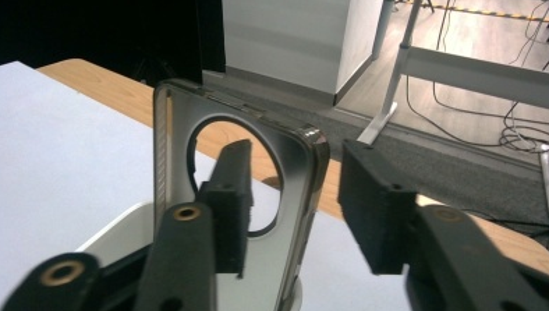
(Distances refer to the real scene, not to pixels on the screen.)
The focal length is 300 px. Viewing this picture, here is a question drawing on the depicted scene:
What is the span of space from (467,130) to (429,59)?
0.47 metres

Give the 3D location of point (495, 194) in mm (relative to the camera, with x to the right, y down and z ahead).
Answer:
(894, 158, 1240)

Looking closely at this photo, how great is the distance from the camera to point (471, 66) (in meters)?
1.34

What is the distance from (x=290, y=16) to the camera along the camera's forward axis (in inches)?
61.75

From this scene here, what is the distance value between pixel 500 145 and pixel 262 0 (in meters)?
1.42

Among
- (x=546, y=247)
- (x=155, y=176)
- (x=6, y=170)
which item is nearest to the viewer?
(x=155, y=176)

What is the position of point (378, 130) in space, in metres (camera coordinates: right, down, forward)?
(0.512, -0.125, 1.503)

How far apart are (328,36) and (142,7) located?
2.929ft

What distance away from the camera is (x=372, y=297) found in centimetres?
22.5

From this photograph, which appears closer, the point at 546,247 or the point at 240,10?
the point at 546,247

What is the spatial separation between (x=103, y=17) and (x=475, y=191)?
1670 millimetres

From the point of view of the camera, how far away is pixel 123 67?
1.37 metres

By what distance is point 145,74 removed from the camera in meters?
1.50

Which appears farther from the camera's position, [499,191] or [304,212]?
[499,191]

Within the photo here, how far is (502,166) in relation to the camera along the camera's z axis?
138.2 cm

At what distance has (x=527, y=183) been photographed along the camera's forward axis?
1303 millimetres

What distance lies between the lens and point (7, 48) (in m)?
0.93

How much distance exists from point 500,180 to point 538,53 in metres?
1.84

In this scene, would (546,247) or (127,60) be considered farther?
(127,60)

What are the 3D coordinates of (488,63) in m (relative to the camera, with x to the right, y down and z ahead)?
(0.918, -0.396, 1.302)

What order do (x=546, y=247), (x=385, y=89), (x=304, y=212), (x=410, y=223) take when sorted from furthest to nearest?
(x=385, y=89), (x=546, y=247), (x=304, y=212), (x=410, y=223)

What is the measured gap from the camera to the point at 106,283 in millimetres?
61

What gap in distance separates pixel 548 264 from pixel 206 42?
1872 mm
